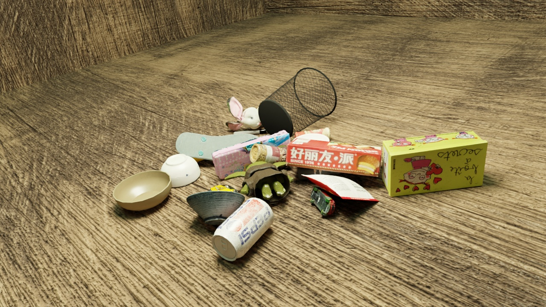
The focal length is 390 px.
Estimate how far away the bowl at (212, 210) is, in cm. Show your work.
Edge pixels: (186, 199), (244, 199)
True size: about 13.5 cm
Size in the image = 244 - 186 = 58 px
Depth = focal length * true size / size in the image = 390 * 13.5 / 58 = 90.8 cm
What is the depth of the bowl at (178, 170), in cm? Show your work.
Edge pixels: (171, 155), (190, 183)
True size: about 9.8 cm
Size in the image = sqrt((190 - 171)^2 + (183 - 155)^2) = 34 px
Depth = focal length * true size / size in the image = 390 * 9.8 / 34 = 112.4 cm
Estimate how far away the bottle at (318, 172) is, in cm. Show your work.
Edge pixels: (296, 168), (340, 173)
True size: about 11.5 cm
Size in the image = sqrt((340 - 296)^2 + (173 - 168)^2) = 44 px
Depth = focal length * true size / size in the image = 390 * 11.5 / 44 = 101.9 cm
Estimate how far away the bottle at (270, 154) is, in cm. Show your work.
Edge pixels: (249, 153), (286, 153)
True size: about 10.3 cm
Size in the image = 286 - 249 = 37 px
Depth = focal length * true size / size in the image = 390 * 10.3 / 37 = 108.6 cm
